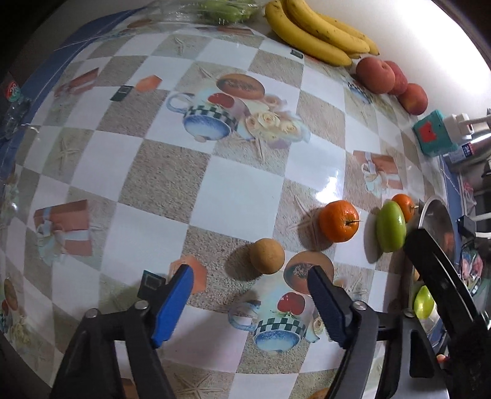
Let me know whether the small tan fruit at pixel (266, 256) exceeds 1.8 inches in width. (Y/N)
N

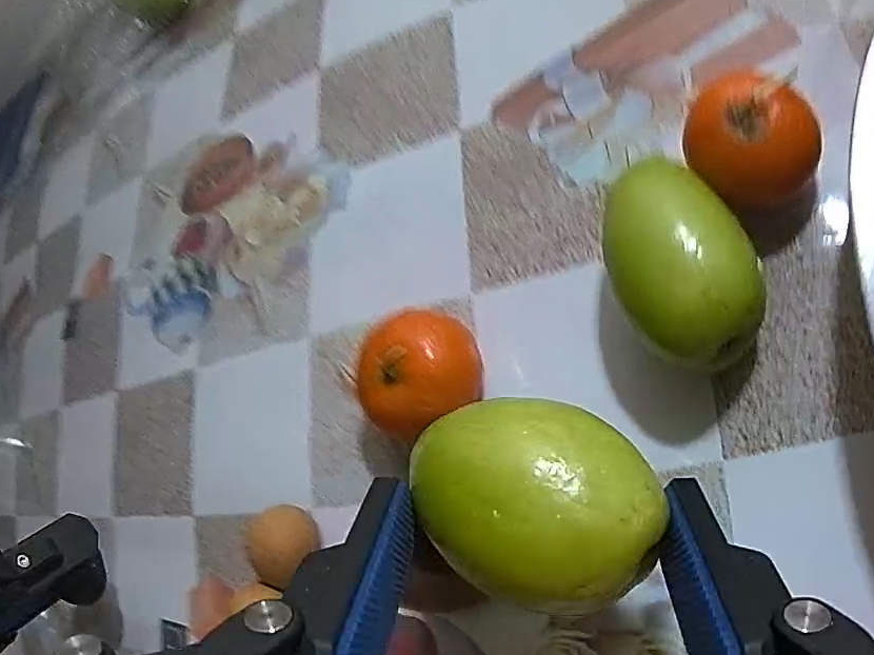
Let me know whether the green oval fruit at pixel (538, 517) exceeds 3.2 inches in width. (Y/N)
N

